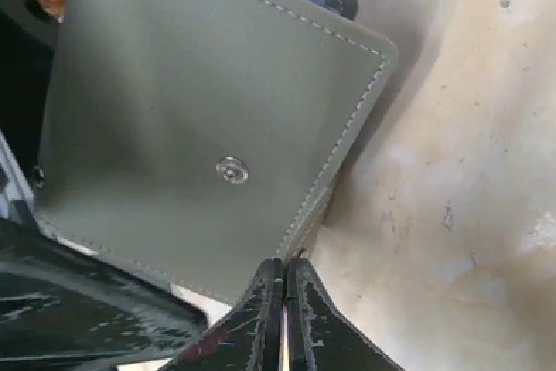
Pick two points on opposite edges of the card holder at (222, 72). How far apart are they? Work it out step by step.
Physical size ≈ 7.8 cm
Edge pixels: (58, 46), (336, 173)
Size in the image = √((336 - 58)² + (173 - 46)²) = 306 px
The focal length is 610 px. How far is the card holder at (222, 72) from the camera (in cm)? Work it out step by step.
Distance = focal length · physical size / size in the image = 610 · 7.8 / 306 = 15.5 cm
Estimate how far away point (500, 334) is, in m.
0.133
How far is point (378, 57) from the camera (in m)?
0.143
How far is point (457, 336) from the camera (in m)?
0.143
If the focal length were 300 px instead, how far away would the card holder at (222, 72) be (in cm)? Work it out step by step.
Distance = focal length · physical size / size in the image = 300 · 7.8 / 306 = 7.6 cm
